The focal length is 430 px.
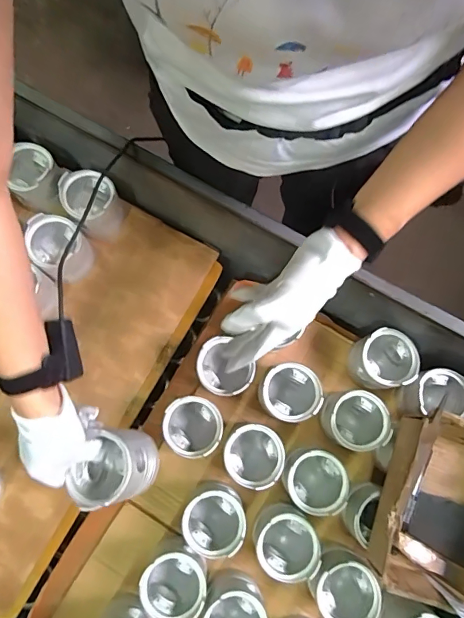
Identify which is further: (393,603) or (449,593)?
(393,603)

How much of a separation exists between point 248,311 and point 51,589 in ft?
1.753

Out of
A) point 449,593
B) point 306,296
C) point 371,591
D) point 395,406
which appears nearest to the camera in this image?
point 306,296

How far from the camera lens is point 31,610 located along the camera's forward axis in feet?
2.049

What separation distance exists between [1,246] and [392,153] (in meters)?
0.354

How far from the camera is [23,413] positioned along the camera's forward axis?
1.396 ft

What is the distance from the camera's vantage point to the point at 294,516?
59.2cm

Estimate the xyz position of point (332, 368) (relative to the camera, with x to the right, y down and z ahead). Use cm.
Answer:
(16.6, 9.9, 71.8)

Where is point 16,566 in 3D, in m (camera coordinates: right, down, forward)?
(-0.313, 0.375, 0.628)

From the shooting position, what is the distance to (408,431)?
55.7 cm

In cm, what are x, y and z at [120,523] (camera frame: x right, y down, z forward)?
(-16.9, 32.4, 65.4)

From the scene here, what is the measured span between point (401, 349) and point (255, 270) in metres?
0.273

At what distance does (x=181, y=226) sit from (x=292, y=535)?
521 mm

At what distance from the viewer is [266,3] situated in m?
0.234

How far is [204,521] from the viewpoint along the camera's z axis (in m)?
0.630

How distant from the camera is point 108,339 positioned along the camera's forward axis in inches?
28.05

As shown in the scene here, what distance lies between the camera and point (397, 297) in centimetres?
58.0

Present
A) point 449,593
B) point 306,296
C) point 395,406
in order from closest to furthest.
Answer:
point 306,296, point 449,593, point 395,406

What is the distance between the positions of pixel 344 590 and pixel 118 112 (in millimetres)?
1291

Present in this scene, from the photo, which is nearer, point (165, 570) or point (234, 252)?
point (165, 570)

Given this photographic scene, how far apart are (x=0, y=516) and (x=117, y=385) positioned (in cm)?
25.1

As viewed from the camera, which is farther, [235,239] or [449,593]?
[235,239]

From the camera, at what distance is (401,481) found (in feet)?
1.706
